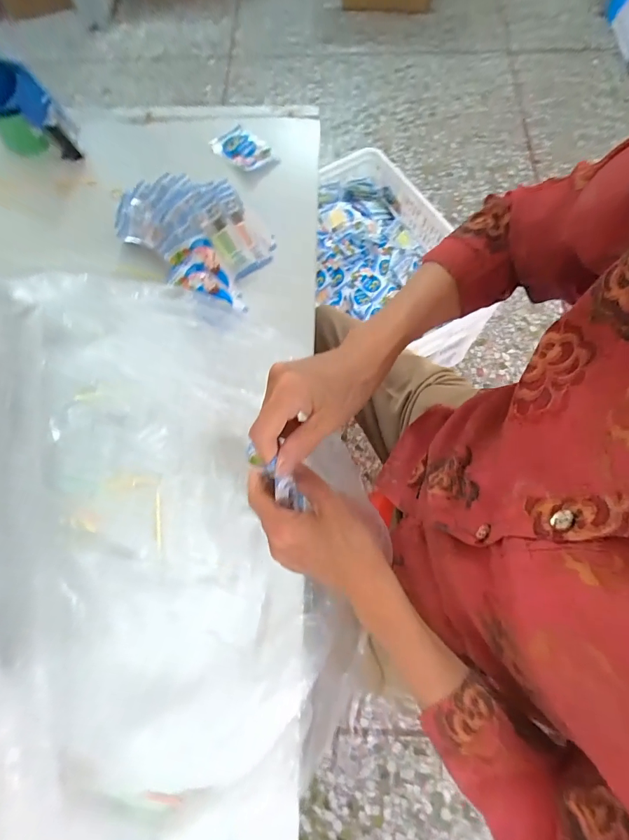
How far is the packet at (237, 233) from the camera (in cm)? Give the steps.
Endpoints: (213, 202), (258, 270)
True size ≈ 11.2 cm
Size in pixels = √((258 - 213)² + (270 - 202)²) = 82 px
Focal length ≈ 400 px
Distance = focal length × true size / size in pixels = 400 × 11.2 / 82 = 54.6 cm
